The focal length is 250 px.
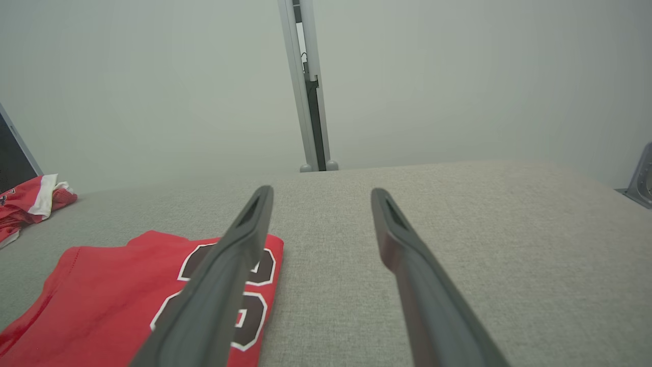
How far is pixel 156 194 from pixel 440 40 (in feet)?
2.402

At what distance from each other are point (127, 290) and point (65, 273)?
0.289 ft

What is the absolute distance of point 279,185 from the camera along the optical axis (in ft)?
1.368

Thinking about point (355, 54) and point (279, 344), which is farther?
point (355, 54)

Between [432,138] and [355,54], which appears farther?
[432,138]

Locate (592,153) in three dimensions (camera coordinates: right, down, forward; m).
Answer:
(0.790, -0.078, 0.697)

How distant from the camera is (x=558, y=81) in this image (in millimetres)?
626

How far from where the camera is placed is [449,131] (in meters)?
0.718

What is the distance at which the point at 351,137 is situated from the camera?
0.759m

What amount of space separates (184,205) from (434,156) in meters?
0.676

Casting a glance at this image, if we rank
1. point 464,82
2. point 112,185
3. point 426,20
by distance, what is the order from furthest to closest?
point 112,185 > point 464,82 > point 426,20

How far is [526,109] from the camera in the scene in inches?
26.28

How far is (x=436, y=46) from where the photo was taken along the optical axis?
0.624 m

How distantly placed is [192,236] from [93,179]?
2.887 ft

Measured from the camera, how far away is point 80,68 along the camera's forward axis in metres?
0.700

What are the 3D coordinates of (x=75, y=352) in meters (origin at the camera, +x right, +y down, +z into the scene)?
(-0.175, 0.121, 0.161)

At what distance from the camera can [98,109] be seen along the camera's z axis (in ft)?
2.478

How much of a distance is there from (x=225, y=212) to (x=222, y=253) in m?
0.304

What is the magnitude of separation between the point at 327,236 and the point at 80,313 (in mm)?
217

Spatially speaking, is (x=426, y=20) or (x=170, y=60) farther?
(x=170, y=60)

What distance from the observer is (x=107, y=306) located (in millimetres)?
183

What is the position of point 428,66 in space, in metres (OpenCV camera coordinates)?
(0.273, -0.299, 0.648)

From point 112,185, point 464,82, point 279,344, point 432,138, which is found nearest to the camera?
point 279,344
